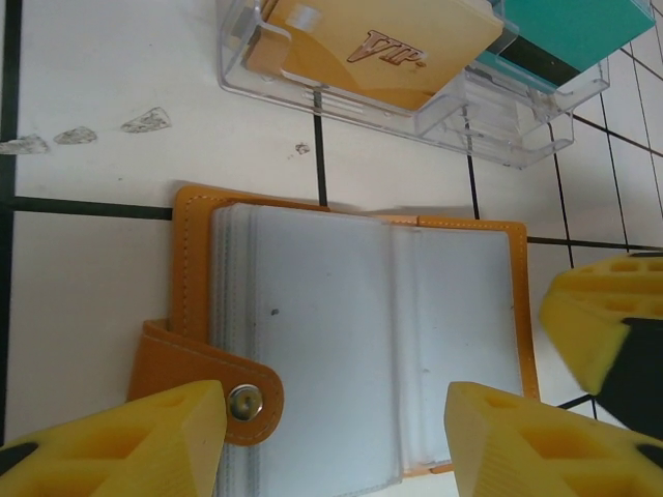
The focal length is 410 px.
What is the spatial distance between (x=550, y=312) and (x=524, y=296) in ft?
0.085

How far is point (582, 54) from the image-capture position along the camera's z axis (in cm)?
20.4

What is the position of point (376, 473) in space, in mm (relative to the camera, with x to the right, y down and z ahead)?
(16, 77, 141)

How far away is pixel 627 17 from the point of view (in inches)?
7.23

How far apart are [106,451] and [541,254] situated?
250mm

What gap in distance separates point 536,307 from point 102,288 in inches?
8.85

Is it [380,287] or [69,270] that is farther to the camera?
[380,287]

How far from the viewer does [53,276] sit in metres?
0.107

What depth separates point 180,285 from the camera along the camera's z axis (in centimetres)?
12.2

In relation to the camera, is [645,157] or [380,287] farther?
[645,157]

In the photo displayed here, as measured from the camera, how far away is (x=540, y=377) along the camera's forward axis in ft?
0.755

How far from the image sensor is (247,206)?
13.2 centimetres

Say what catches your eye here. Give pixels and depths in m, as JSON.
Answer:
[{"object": "gold VIP credit card", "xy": [383, 41], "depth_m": 0.149}]

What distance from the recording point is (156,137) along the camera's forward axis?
129mm

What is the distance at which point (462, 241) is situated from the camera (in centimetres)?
18.6

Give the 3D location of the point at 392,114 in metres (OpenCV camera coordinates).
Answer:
(0.029, -0.063, 0.190)

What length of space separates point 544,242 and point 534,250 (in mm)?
13

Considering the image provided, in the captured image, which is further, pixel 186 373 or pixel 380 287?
pixel 380 287
